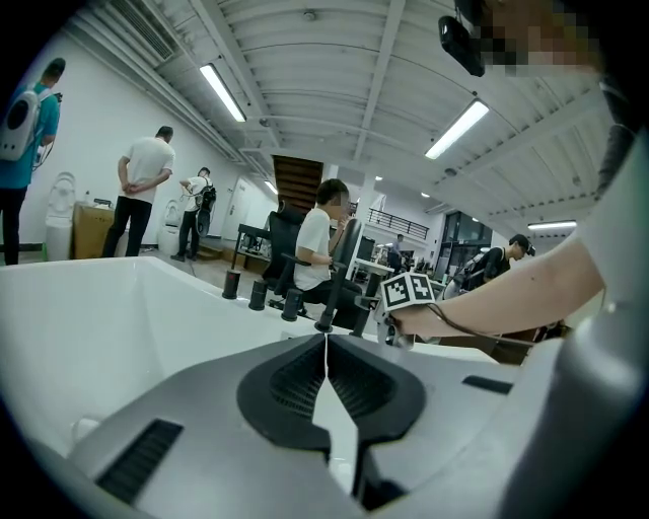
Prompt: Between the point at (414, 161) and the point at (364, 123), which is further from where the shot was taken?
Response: The point at (414, 161).

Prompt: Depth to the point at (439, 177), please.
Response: About 2.59 m.

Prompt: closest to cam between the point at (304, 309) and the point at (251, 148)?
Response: The point at (304, 309).

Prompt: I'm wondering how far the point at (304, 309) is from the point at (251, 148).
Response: About 3.71 m.

